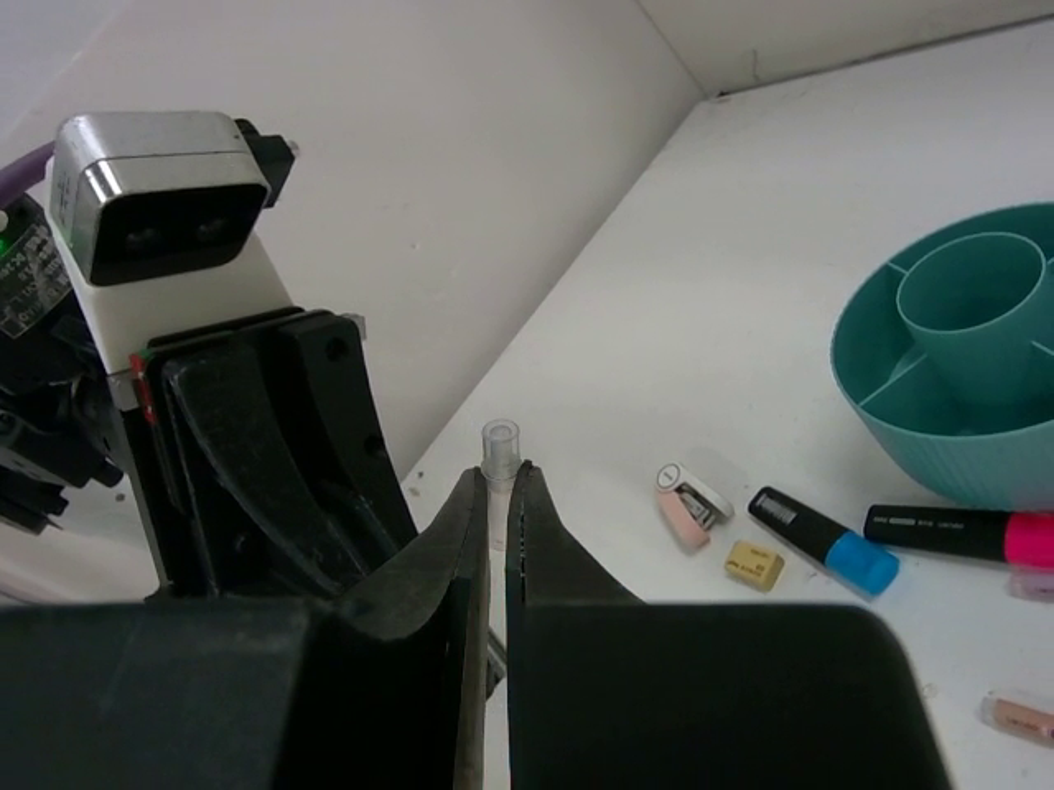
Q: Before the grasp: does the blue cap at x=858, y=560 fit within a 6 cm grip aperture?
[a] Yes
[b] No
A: [a] Yes
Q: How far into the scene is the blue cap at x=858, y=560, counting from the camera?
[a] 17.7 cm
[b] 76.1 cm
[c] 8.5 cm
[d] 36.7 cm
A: [d] 36.7 cm
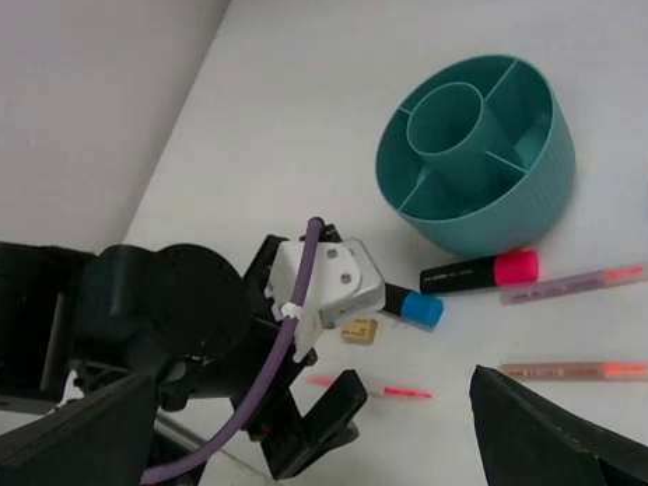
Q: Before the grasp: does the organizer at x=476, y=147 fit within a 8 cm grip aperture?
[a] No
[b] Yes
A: [a] No
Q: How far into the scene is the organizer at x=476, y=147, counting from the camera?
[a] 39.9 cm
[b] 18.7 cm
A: [a] 39.9 cm
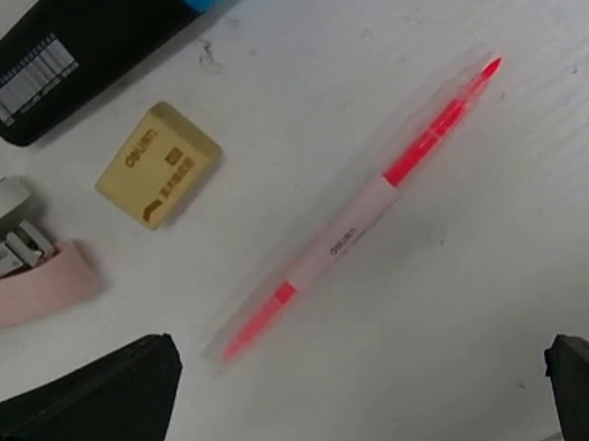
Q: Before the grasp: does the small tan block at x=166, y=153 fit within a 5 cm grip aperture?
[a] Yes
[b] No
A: [a] Yes
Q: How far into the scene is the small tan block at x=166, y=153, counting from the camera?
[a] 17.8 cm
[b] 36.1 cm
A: [a] 17.8 cm
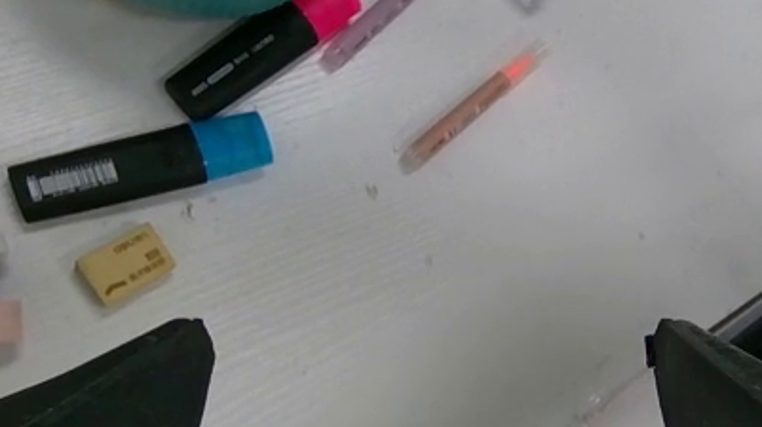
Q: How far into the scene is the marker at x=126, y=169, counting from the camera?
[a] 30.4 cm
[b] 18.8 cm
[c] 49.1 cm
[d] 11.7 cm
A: [a] 30.4 cm
